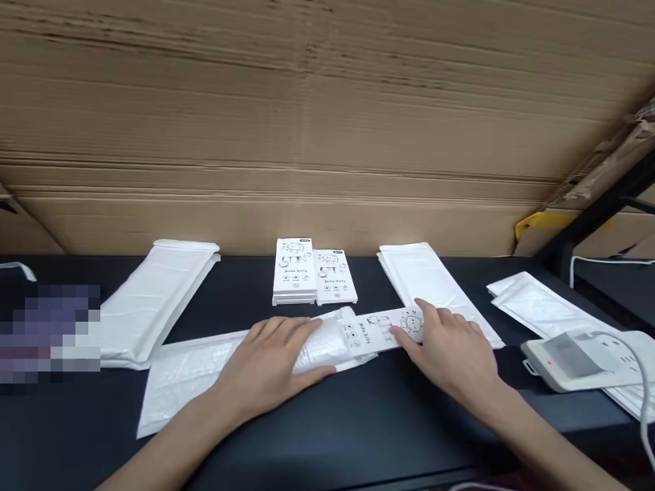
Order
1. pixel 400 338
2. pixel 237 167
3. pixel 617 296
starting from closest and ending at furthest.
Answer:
pixel 400 338 < pixel 237 167 < pixel 617 296

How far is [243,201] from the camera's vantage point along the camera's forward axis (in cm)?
42.5

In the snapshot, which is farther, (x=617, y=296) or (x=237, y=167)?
(x=617, y=296)

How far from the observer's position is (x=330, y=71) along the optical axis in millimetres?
287

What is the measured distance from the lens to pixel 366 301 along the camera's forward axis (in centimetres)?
50.8

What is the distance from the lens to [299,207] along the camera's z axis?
441mm

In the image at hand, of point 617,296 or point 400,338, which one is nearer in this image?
point 400,338

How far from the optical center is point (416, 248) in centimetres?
50.2

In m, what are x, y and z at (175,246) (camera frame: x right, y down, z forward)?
(-0.267, 0.001, 0.447)

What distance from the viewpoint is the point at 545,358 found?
1.113ft

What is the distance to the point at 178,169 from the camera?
36.7cm

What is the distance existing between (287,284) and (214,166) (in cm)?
26.3

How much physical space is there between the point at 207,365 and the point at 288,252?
0.765ft

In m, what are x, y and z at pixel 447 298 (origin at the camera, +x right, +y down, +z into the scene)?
(0.200, 0.117, 0.412)

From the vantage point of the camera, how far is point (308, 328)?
312mm

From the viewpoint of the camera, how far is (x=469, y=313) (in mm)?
391

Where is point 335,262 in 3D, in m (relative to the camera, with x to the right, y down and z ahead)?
(0.016, 0.043, 0.482)

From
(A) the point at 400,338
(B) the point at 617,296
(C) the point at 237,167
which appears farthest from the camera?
(B) the point at 617,296

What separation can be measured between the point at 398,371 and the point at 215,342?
0.243m

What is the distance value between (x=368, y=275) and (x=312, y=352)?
26.2 centimetres

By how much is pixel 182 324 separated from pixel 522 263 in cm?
73.1

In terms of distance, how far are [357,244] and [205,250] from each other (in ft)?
0.957
